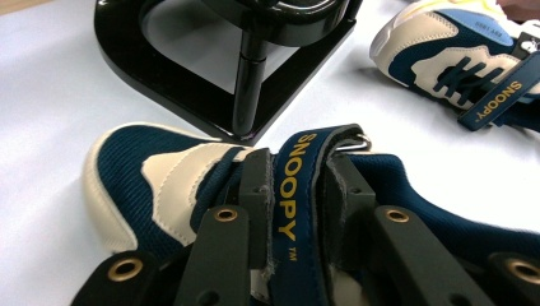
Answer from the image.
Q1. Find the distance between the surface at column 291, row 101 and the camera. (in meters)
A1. 0.257 meters

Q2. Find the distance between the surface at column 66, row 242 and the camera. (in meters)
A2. 0.158 meters

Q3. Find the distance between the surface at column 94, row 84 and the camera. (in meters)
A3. 0.225 meters

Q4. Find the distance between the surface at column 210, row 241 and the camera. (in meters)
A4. 0.062 meters

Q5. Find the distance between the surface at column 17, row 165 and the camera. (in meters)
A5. 0.177 meters

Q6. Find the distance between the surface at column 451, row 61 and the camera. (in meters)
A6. 0.253 meters

